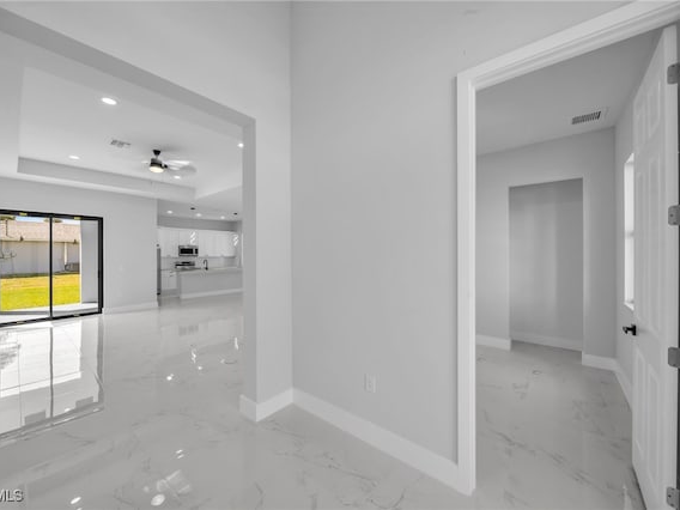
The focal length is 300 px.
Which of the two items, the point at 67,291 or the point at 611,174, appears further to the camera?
the point at 67,291

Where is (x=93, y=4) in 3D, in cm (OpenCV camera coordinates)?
(-132, -134, 151)

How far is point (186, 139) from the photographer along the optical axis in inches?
174

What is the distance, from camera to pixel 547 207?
15.1 ft

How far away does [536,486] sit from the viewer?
178 centimetres

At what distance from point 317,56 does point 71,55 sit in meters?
1.67

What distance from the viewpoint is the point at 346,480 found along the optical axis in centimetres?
177

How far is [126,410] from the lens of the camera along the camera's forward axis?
2.48 meters

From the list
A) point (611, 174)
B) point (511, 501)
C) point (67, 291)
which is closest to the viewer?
point (511, 501)

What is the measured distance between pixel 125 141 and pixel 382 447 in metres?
5.26

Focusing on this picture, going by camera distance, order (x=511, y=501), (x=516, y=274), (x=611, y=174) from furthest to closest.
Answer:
(x=516, y=274) > (x=611, y=174) > (x=511, y=501)

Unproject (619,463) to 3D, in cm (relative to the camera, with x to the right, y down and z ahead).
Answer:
(176, 133, 200)

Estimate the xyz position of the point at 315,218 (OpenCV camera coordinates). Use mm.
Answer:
(-216, -302, 2460)

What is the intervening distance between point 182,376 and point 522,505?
10.3 ft

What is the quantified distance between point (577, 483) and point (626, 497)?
0.21m

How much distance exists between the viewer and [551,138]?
393 cm

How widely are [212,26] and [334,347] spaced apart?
2542 mm

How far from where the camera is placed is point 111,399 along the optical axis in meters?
2.65

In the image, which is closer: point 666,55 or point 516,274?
point 666,55

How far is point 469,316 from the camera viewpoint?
5.58 ft

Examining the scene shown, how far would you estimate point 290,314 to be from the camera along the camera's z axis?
2645mm

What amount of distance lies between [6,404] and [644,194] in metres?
5.00
